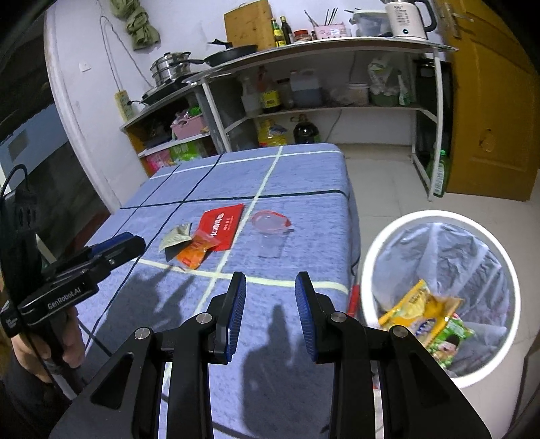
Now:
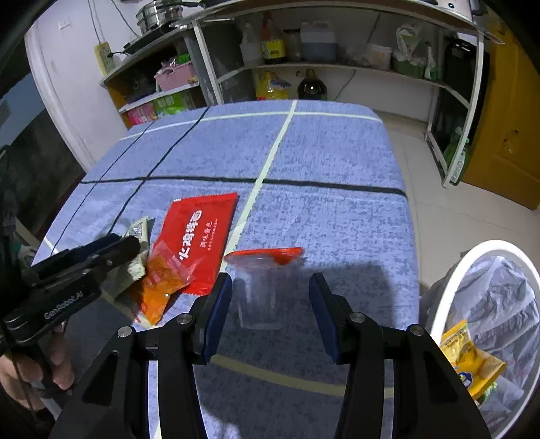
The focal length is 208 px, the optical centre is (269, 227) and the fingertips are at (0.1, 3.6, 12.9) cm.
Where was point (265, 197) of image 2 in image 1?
[259, 204]
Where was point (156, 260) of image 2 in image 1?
[196, 237]
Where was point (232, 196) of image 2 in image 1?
[241, 205]
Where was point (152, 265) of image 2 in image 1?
[195, 240]
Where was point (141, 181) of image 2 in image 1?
[179, 204]
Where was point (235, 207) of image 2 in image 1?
[243, 210]
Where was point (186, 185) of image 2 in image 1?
[212, 203]
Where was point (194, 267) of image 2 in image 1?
[220, 239]
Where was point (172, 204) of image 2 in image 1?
[204, 213]
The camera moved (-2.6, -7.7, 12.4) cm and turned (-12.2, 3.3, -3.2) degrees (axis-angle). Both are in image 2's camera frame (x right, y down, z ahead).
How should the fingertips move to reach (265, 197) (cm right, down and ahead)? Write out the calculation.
In image 1: (259, 204)
Lens distortion: small
Corrected for the turn = (259, 204) rotated by (12.2, -3.3, 3.2) degrees = (249, 156)
Parallax in y = 156 - 197 = -41 px
Pixels from centre = 156 - 227 = -71 px
Depth = (focal length · move down - pixels from centre · move ahead) / parallax = (208 · (-7.7) - (-71) · 12.4) / (-41) = (-1601.6 - (-880.4)) / (-41) = -721.2 / (-41) = 17.6 cm
Right of the camera = (x - centre x) · depth / focal length = (265 - 269) · 17.6 / 208 = -0.3 cm
Down from the camera = (y - centre y) · depth / focal length = (197 - 227) · 17.6 / 208 = -2.5 cm
Offset = (right, down, depth) - fingertips = (-0.3, -2.5, 17.6) - (0.1, 3.6, 12.9) = (-0.4, -6.1, 4.7) cm
Is that point where the fingertips would close? no
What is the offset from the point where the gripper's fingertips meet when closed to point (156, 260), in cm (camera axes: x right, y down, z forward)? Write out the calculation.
In image 1: (196, 237)
Lens distortion: large, but it mostly cancels out here
Corrected for the turn = (196, 237) rotated by (12.2, -3.3, 3.2) degrees = (182, 187)
Parallax in y = 187 - 260 = -73 px
Pixels from centre = 187 - 227 = -40 px
Depth = (focal length · move down - pixels from centre · move ahead) / parallax = (208 · (-7.7) - (-40) · 12.4) / (-73) = (-1601.6 - (-496)) / (-73) = -1105.6 / (-73) = 15.1 cm
Right of the camera ≈ -9.2 cm
Down from the camera ≈ 2.7 cm
Offset = (right, down, depth) - fingertips = (-9.2, 2.7, 15.1) - (0.1, 3.6, 12.9) = (-9.3, -0.9, 2.2) cm
Is that point where the fingertips would close? no
